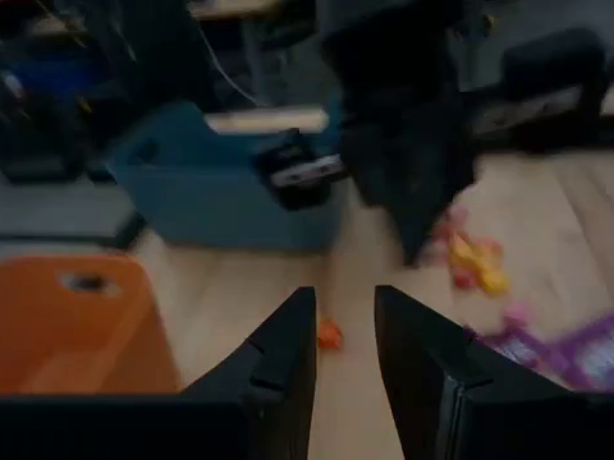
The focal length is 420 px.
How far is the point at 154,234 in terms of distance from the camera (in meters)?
0.55

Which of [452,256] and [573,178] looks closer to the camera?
[452,256]

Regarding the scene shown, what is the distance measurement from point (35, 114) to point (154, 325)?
2.62 metres

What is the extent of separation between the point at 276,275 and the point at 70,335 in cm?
20.7

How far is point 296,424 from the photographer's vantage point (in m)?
0.07

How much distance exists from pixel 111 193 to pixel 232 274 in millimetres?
2170

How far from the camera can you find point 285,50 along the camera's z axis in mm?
3351

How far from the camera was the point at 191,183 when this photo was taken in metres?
0.42

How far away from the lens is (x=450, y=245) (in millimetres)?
433

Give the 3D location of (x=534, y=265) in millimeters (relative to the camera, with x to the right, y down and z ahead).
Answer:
(224, 35, 409)

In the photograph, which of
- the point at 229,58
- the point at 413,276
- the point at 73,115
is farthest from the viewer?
the point at 229,58

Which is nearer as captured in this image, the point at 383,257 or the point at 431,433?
the point at 431,433

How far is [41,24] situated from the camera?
272.1 cm

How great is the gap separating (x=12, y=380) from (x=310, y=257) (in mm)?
304

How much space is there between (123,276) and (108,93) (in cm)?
216.4

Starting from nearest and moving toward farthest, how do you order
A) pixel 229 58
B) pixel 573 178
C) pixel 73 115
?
pixel 573 178, pixel 73 115, pixel 229 58

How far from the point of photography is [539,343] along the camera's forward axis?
33.0cm

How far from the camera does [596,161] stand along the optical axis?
0.52m

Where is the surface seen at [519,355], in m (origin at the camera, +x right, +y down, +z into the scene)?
(0.166, 0.098, 0.322)

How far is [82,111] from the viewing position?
86.43 inches

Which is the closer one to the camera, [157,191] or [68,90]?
[157,191]

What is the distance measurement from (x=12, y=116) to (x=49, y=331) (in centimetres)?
258.4

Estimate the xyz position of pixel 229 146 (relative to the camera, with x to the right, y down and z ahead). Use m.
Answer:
(-0.111, -0.119, 0.591)
